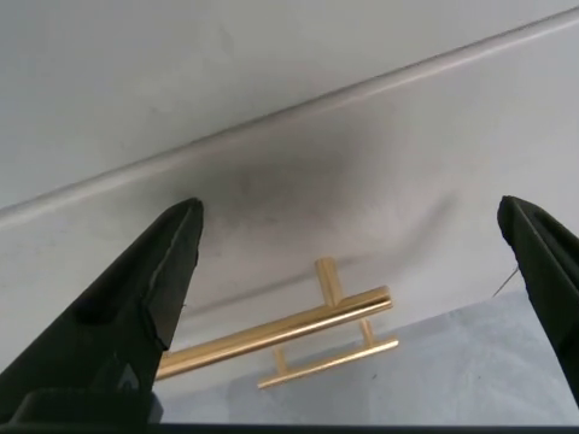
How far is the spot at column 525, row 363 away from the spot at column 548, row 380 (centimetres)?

3.5 centimetres

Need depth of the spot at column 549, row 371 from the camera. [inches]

21.2 inches

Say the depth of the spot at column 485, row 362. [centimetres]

56.8 centimetres

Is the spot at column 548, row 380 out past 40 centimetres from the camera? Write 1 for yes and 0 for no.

1

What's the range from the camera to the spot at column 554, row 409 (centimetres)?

51.9 centimetres

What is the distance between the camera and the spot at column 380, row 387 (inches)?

23.8 inches

